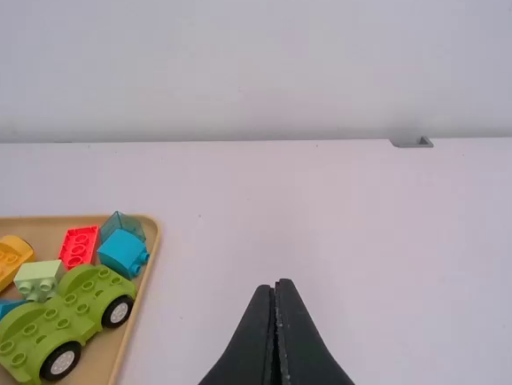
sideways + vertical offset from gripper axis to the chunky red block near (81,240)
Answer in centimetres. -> Aligning the claw with the chunky red block near (81,240) in gripper coordinates takes 19.3cm to the left and 13.7cm down.
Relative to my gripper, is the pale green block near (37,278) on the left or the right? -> For the pale green block near (37,278), it's left.
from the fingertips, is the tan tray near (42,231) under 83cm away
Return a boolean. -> true
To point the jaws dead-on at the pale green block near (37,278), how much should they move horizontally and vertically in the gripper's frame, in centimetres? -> The in-plane displacement from the gripper axis to the pale green block near (37,278) amounts to 19.8cm to the left and 13.0cm down.
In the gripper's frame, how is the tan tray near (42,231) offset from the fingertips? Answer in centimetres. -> Measured from the fingertips in gripper coordinates, the tan tray near (42,231) lies 25.0cm to the left, 14.5cm down and 23.5cm forward.
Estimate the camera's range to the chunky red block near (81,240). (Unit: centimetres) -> Roughly 34.3cm.
